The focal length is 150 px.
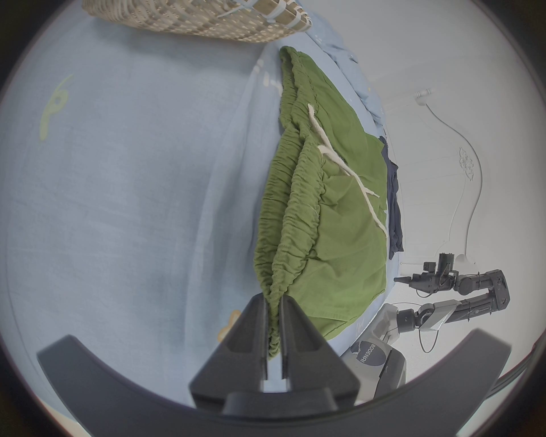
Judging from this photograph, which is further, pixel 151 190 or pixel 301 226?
pixel 301 226

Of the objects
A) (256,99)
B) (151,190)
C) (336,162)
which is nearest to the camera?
(151,190)

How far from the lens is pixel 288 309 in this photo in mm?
72

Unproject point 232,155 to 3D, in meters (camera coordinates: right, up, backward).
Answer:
(-0.028, 0.045, -0.098)

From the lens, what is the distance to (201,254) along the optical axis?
8.0 cm

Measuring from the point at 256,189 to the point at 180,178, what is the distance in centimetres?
5.3

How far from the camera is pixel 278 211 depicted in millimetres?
106

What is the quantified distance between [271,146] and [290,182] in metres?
0.040

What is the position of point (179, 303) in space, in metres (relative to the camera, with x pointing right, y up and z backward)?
(-0.053, -0.048, -0.068)

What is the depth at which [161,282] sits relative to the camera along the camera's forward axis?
2.51 inches

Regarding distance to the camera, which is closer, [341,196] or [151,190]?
[151,190]

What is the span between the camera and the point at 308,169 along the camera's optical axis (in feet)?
0.356

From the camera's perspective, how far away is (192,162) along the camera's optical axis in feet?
0.262

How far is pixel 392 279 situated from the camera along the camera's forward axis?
57.0 cm

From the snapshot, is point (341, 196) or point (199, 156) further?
point (341, 196)

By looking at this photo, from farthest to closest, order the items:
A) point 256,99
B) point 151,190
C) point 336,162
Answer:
1. point 336,162
2. point 256,99
3. point 151,190

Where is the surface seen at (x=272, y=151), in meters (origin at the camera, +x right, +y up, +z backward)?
(0.000, 0.059, -0.123)

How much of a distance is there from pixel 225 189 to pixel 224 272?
0.177 ft

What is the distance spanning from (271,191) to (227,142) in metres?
0.048

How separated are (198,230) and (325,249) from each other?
8.8 cm

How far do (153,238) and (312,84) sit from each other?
23.3 cm

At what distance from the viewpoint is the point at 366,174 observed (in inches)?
9.83

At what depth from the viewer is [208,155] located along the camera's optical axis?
0.283ft
